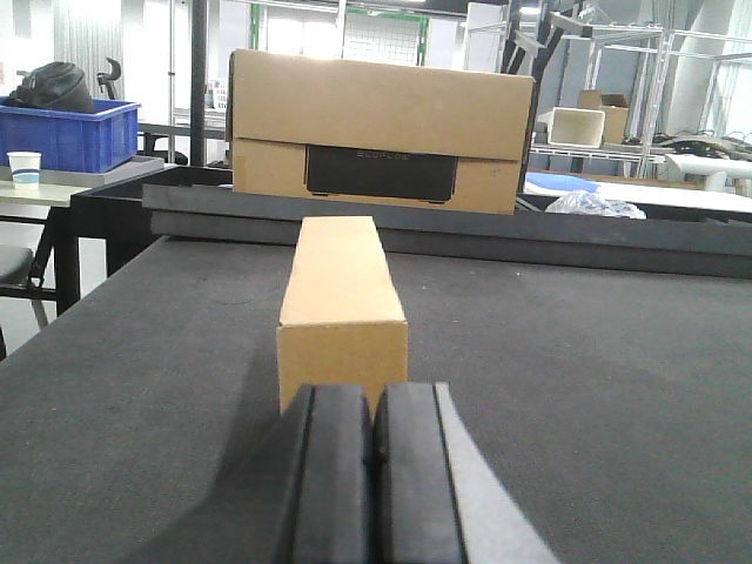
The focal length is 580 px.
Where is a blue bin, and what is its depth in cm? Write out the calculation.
Position in the image: (65, 131)
Edges: (68, 170), (69, 111)
Span in the image = sqrt((69 - 68)^2 + (170 - 111)^2) = 59 px
True span: about 15.5 cm
Depth = focal length * true span / span in the image = 580 * 15.5 / 59 = 152.4 cm
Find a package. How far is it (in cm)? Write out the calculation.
Position in the image: (343, 295)
Edges: (280, 314), (404, 314)
Span in the image = 404 - 280 = 124 px
True span: about 5.4 cm
Depth = focal length * true span / span in the image = 580 * 5.4 / 124 = 25.3 cm
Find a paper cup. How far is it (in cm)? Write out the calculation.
Position in the image: (24, 168)
Edges: (24, 152), (24, 187)
Span in the image = 187 - 152 = 35 px
True span: about 8.7 cm
Depth = focal length * true span / span in the image = 580 * 8.7 / 35 = 144.2 cm
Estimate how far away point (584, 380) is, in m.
0.562
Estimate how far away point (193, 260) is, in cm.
84.0
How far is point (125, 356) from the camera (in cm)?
53.3
